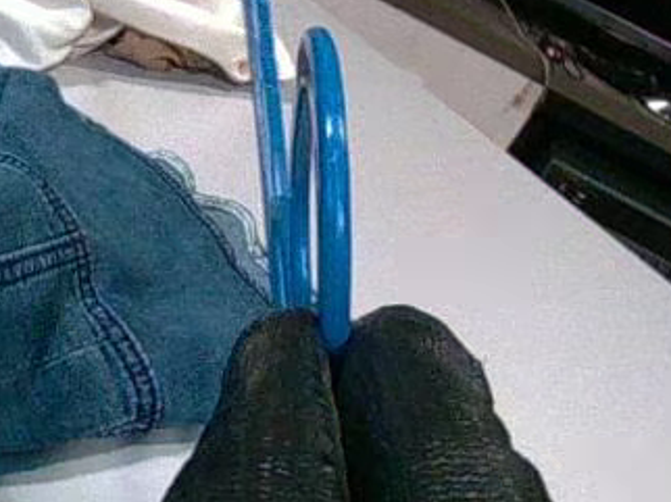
Q1. The spot at pixel [261, 465] is how far from the camera? (Unit: mm)
A1. 65

Q2. Is the spot at pixel [667, 332] farther from the camera than the spot at pixel [132, 319], or is it the other way around?
A2. spot at pixel [667, 332]

Q3. In terms of distance from the camera, does the spot at pixel [451, 194] exceed the spot at pixel [467, 394]?
A3. Yes.

Q4. How far does the spot at pixel [415, 432] lie from the point of view of this shot? (Unit: mm)
A4. 70

Q5. Tell me if the spot at pixel [101, 353] is nearer to the camera than 200 millimetres.
A5. No.

Q6. How much is the distance from the spot at pixel [467, 394] to the spot at pixel [415, 432]? (Unit: mm)
A6. 9

